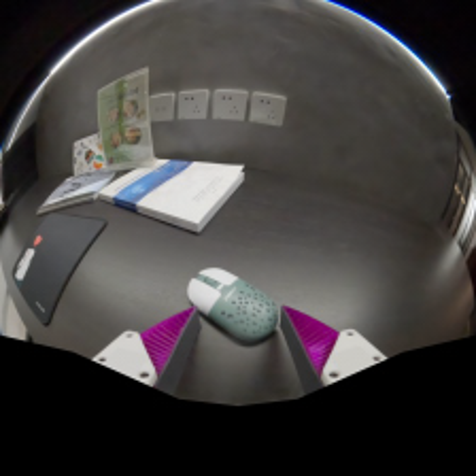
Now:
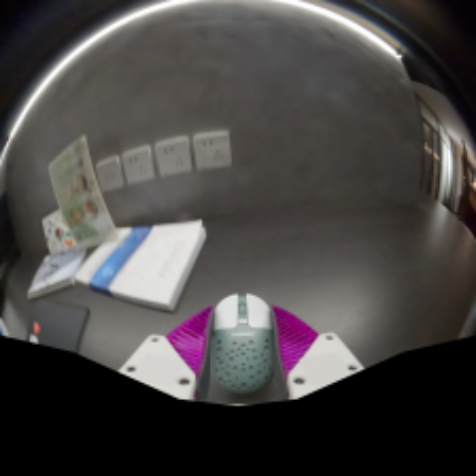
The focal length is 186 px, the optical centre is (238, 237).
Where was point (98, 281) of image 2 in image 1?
[125, 196]
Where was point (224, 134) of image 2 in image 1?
[282, 99]
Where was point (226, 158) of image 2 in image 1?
[278, 119]
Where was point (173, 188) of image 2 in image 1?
[221, 132]
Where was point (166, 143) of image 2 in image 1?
[226, 91]
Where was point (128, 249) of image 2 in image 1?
[164, 175]
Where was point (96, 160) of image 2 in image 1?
[151, 92]
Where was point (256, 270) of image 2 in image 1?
[285, 220]
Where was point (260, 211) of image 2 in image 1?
[296, 176]
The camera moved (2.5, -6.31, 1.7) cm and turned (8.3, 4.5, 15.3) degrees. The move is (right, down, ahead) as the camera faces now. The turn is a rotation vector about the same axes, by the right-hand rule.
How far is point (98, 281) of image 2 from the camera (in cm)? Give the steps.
In image 1: (125, 196)
Lens distortion: too large to triangulate
Estimated depth ≈ 29.5 cm
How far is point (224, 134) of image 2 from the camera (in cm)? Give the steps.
In image 1: (282, 99)
Lens distortion: too large to triangulate
Estimated depth ≈ 40.5 cm
